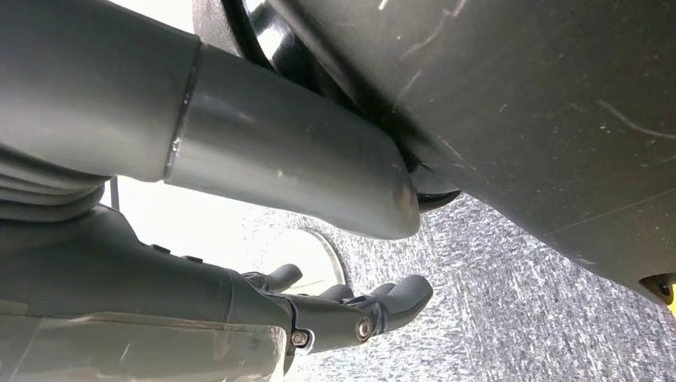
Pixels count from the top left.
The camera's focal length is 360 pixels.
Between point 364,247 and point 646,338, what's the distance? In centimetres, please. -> ~32 centimetres
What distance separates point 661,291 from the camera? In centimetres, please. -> ~13 centimetres
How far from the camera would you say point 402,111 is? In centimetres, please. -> ~6 centimetres
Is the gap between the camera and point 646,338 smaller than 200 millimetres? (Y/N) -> N
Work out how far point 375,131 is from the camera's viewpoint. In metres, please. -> ~0.06 metres
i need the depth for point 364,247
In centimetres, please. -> ~53 centimetres
